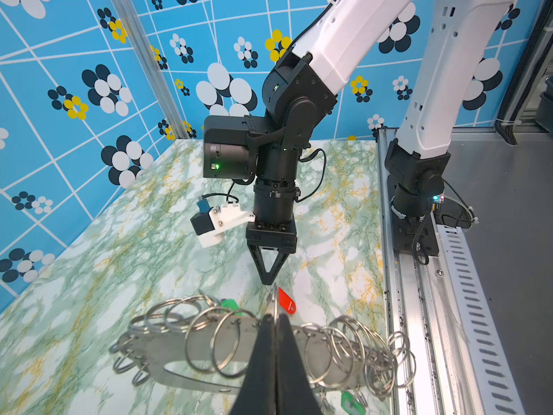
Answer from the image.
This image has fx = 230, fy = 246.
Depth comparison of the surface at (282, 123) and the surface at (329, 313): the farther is the surface at (329, 313).
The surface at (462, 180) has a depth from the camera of 512 mm.
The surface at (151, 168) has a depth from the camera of 748 mm.
